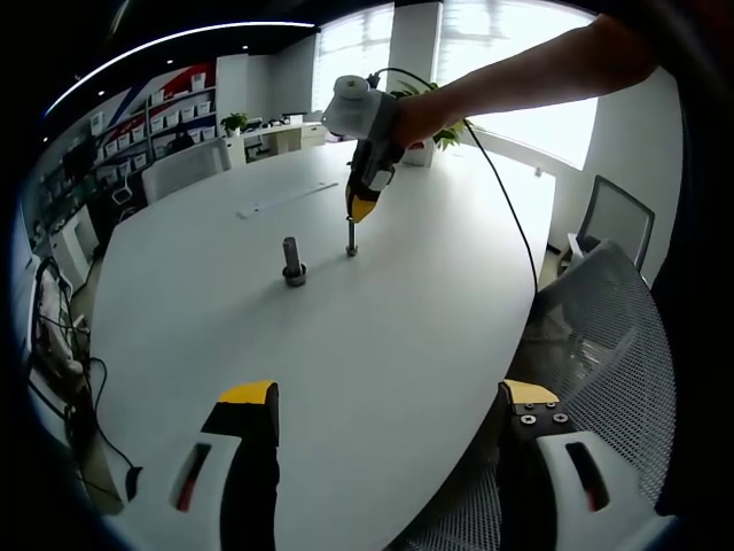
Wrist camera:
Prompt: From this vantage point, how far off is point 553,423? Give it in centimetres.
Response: Estimated at 6.4 centimetres.

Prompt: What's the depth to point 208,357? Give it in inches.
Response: 8.9 inches from the camera.

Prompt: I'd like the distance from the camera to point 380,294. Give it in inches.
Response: About 13.0 inches.

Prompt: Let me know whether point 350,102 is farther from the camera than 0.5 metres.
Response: No

